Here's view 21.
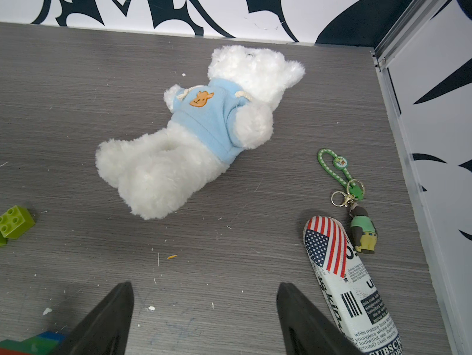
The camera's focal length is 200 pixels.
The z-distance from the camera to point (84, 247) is 26.1 cm.
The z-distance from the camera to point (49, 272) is 24.4 cm.
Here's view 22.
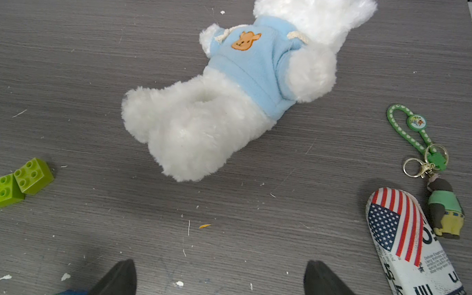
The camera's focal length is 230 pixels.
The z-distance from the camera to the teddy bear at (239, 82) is 25.1 cm.
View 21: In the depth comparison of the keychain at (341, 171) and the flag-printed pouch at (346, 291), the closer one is the flag-printed pouch.
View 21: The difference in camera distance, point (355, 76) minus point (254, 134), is 23.8 cm.
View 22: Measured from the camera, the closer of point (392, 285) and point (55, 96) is point (392, 285).
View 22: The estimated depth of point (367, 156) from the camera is 31.0 cm.
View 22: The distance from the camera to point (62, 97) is 35.1 cm.
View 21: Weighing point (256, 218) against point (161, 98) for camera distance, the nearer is point (256, 218).
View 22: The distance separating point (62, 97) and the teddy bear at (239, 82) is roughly 29.7 cm.
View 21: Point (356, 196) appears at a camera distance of 33.8 cm.
